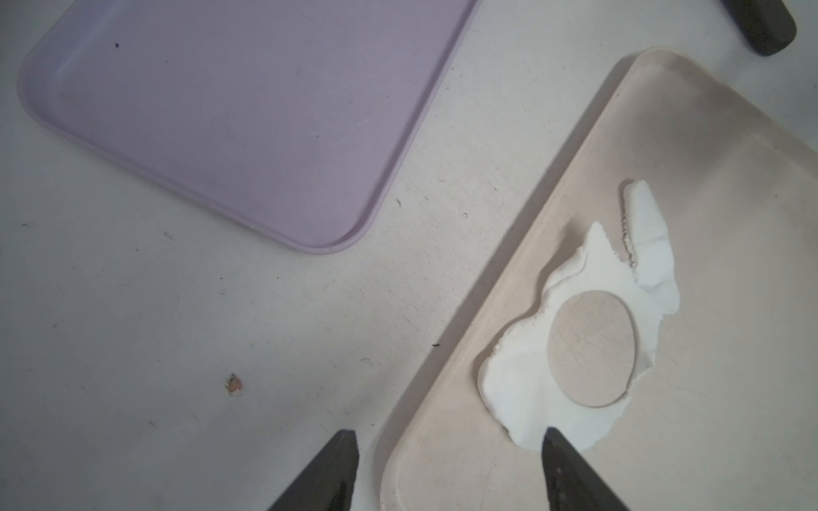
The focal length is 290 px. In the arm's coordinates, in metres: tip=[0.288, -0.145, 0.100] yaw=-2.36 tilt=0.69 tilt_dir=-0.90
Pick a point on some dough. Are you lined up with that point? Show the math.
Dough: at (522, 375)
Going straight down, the gripper lands at: (405, 380)
Error right in the image ≈ 0.074 m
Error up in the image ≈ 0.002 m
Image right, in the arm's axes = (cos(yaw), sin(yaw)) = (cos(-2.36), sin(-2.36)) = (-0.710, -0.704)
Image up, in the arm's axes = (-sin(yaw), cos(yaw)) = (0.704, -0.710)
Move = error right × image right + error up × image up = 0.074 × (-0.710, -0.704) + 0.002 × (0.704, -0.710) = (-0.051, -0.054) m
New position = tip + move = (0.288, -0.145) + (-0.051, -0.054) = (0.237, -0.199) m
Distance to move = √((-0.051)² + (-0.054)²) = 0.074 m
Lined up (within 0.02 m)? 0.074 ≥ 0.02, so no
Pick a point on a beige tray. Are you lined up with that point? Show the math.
Beige tray: at (729, 222)
Going straight down, the gripper lands at: (405, 380)
Error right in the image ≈ 0.249 m
Error up in the image ≈ 0.104 m
Image right, in the arm's axes = (cos(yaw), sin(yaw)) = (cos(-2.36), sin(-2.36)) = (-0.710, -0.704)
Image up, in the arm's axes = (-sin(yaw), cos(yaw)) = (0.704, -0.710)
Move = error right × image right + error up × image up = 0.249 × (-0.710, -0.704) + 0.104 × (0.704, -0.710) = (-0.104, -0.249) m
New position = tip + move = (0.288, -0.145) + (-0.104, -0.249) = (0.184, -0.394) m
Distance to move = √((-0.104)² + (-0.249)²) = 0.270 m
Lined up (within 0.02 m)? 0.270 ≥ 0.02, so no
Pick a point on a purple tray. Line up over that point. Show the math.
Purple tray: at (243, 124)
Going straight down, the gripper lands at: (405, 380)
Error right in the image ≈ -0.111 m
Error up in the image ≈ 0.154 m
Image right, in the arm's axes = (cos(yaw), sin(yaw)) = (cos(-2.36), sin(-2.36)) = (-0.710, -0.704)
Image up, in the arm's axes = (-sin(yaw), cos(yaw)) = (0.704, -0.710)
Move = error right × image right + error up × image up = -0.111 × (-0.710, -0.704) + 0.154 × (0.704, -0.710) = (0.187, -0.031) m
New position = tip + move = (0.288, -0.145) + (0.187, -0.031) = (0.475, -0.176) m
Distance to move = √(0.187² + (-0.031)²) = 0.190 m
Lined up already (within 0.02 m)? 0.190 ≥ 0.02, so no
